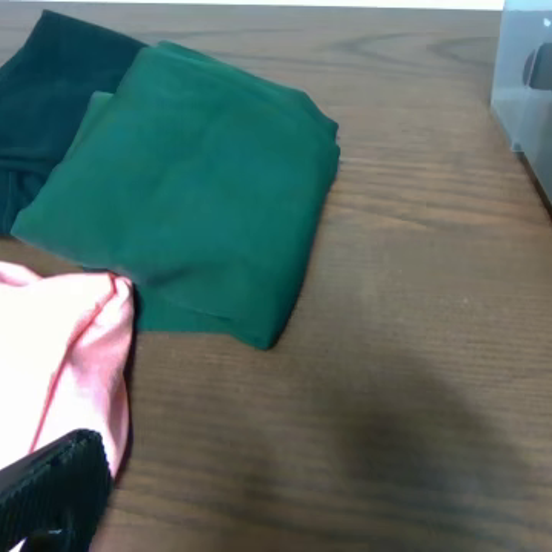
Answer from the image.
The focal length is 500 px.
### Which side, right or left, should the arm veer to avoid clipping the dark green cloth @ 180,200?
right

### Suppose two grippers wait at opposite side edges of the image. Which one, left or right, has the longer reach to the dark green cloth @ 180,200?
right

